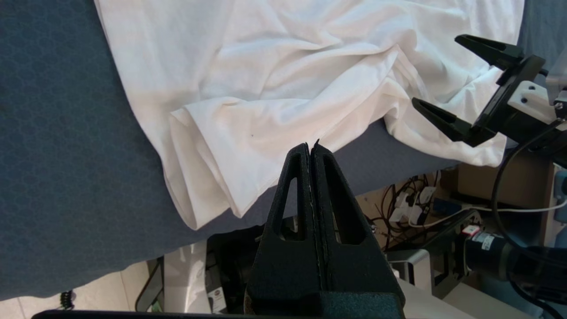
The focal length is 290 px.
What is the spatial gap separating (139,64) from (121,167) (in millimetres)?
75

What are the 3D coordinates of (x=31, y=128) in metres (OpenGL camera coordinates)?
(-0.156, 0.022, -0.178)

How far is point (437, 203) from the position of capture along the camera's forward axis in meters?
1.164

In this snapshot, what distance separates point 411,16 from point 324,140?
0.741 ft

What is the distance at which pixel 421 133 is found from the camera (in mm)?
383

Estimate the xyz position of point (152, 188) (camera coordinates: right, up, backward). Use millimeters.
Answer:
(-106, -20, -232)

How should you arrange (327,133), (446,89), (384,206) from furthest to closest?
(384,206)
(446,89)
(327,133)

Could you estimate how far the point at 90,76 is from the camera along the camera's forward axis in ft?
0.603

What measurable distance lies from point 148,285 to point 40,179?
1.641 ft

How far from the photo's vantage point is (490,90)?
452mm

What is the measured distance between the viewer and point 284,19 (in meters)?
0.254

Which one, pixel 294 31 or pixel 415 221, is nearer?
pixel 294 31

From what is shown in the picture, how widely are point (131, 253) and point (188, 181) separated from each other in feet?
0.286

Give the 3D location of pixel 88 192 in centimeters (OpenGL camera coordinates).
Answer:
(-14.2, -2.1, -20.9)

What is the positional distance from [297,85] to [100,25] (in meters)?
0.162

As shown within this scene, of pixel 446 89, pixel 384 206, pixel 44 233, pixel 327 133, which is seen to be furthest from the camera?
pixel 384 206

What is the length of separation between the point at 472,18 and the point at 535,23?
0.658 ft

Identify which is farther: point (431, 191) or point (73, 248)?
point (431, 191)

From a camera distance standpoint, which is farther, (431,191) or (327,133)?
(431,191)

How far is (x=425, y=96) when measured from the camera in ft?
1.356

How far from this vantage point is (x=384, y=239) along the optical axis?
103.7 centimetres

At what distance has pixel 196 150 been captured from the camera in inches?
8.87

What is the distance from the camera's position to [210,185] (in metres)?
0.240
